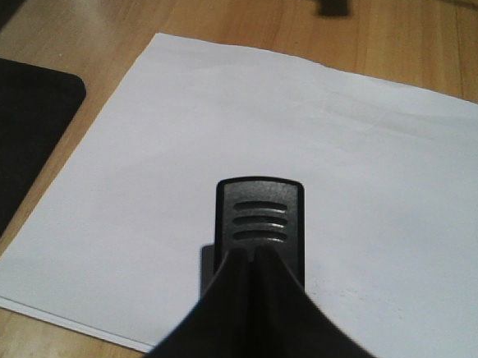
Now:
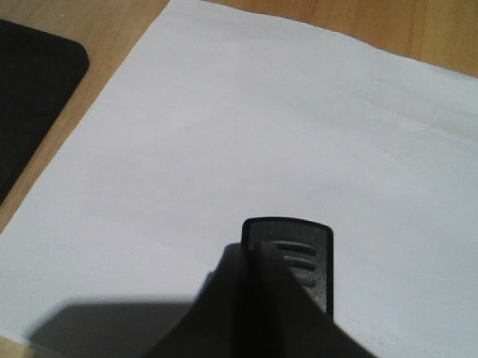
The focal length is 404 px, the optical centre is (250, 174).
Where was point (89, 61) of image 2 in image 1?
[86, 90]
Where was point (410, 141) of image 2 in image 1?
[359, 139]
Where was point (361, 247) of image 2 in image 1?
[324, 226]
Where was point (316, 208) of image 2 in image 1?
hidden
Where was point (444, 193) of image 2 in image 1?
[390, 179]
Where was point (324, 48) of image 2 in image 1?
[283, 69]
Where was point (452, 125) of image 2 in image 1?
[394, 124]
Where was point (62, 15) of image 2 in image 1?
[60, 54]
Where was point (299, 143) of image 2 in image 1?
[267, 146]
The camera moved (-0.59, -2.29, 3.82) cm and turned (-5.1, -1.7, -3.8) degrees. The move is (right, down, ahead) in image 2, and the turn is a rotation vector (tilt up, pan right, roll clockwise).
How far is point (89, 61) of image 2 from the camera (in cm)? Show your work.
Same point in image 1: (86, 90)
Lens distortion: small
Corrected for the turn = (86, 90) rotated by (5.1, 1.7, 3.8) degrees = (103, 42)
Parallax in y = 42 - 61 = -19 px
Pixels from centre = 42 - 174 = -132 px
Depth = (focal length * move down - pixels from centre * move ahead) / parallax = (404 * (-2.29) - (-132) * 3.82) / (-19) = (-925.16 - (-504.24)) / (-19) = -420.92 / (-19) = 22.2 cm
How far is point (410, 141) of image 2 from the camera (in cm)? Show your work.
Same point in image 1: (359, 139)
Lens distortion: small
Corrected for the turn = (359, 139) rotated by (5.1, 1.7, 3.8) degrees = (377, 110)
Parallax in x = 377 - 410 = -33 px
Pixels from centre = 377 - 250 = 127 px
Depth = (focal length * move right - pixels from centre * move ahead) / parallax = (404 * (-0.59) - 127 * 3.82) / (-33) = (-238.36 - 485.14) / (-33) = -723.5 / (-33) = 21.9 cm
